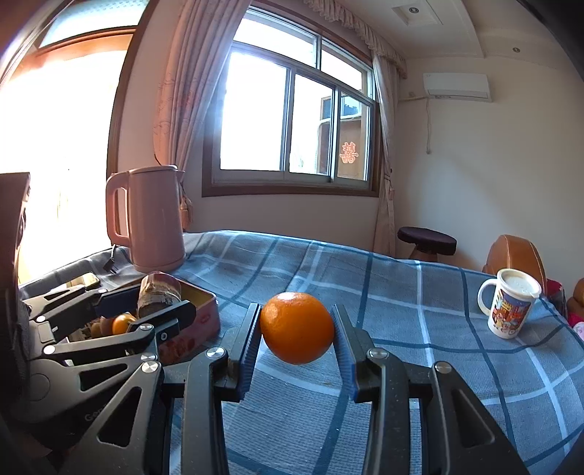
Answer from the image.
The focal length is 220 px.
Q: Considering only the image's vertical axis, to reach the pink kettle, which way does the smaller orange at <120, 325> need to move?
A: up
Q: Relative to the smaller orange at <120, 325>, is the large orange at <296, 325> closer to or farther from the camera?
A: closer
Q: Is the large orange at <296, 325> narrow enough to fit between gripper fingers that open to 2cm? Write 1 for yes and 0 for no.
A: 0
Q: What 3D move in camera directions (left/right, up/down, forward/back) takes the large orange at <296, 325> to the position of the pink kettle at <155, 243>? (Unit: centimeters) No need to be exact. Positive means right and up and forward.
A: (-30, +5, +32)
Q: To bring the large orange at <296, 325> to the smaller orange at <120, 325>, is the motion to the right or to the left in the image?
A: left
